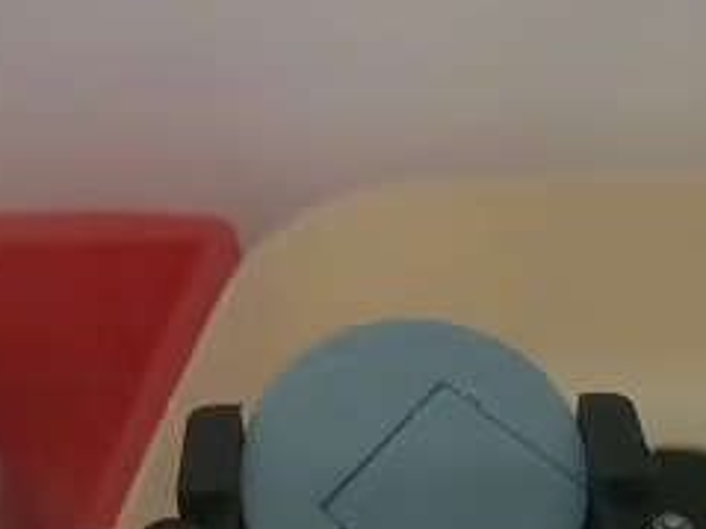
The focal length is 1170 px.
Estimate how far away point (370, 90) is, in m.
0.407
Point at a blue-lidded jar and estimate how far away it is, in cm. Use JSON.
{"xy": [415, 495], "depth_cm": 15.4}
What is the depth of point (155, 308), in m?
0.399
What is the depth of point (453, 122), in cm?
40.6
